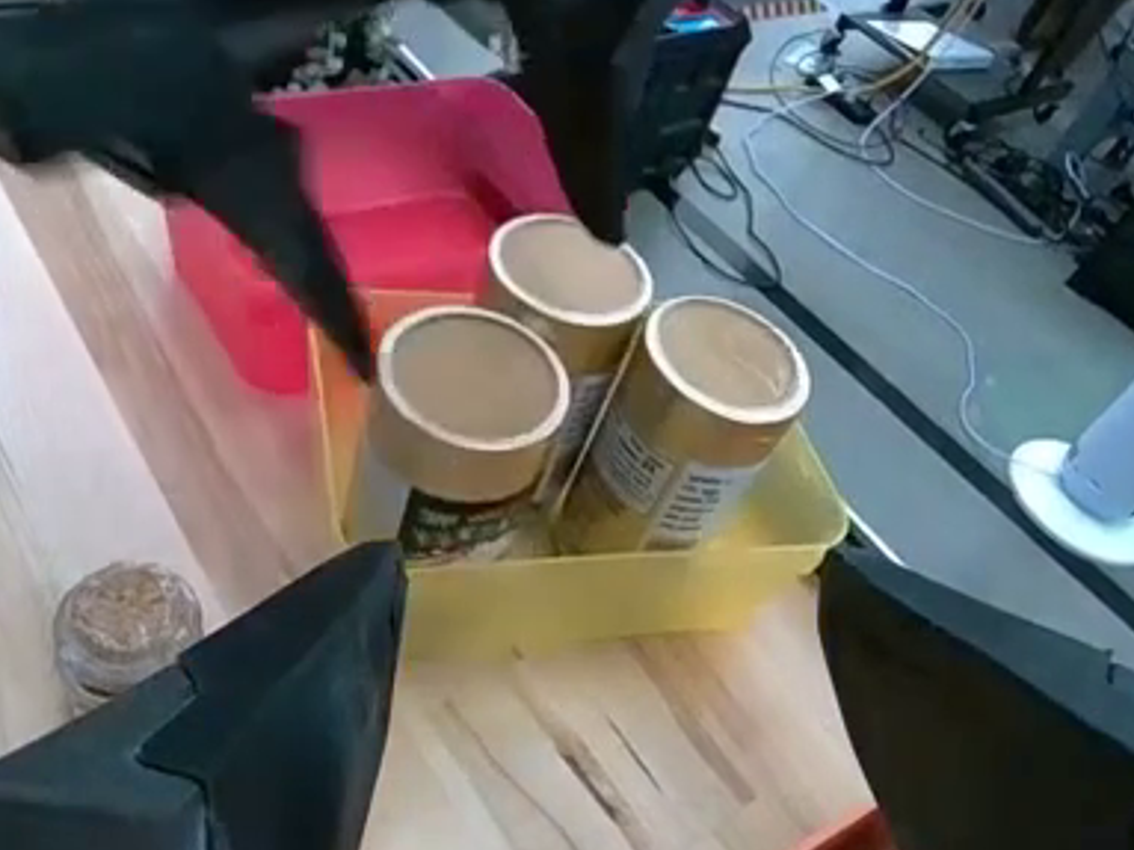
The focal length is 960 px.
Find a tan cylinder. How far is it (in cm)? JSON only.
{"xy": [712, 386], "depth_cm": 31.2}
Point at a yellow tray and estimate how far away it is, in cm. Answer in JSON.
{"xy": [516, 605], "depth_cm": 32.8}
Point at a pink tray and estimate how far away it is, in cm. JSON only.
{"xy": [430, 161], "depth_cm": 50.8}
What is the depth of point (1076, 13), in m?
2.739
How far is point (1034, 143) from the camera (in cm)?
287.6
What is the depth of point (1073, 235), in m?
2.621
